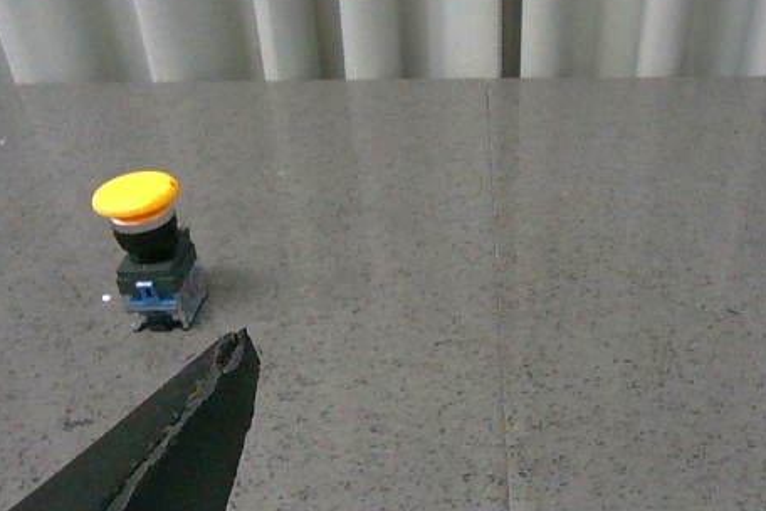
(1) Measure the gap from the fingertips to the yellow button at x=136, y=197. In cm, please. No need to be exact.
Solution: 26
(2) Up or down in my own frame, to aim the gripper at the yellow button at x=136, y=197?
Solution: down
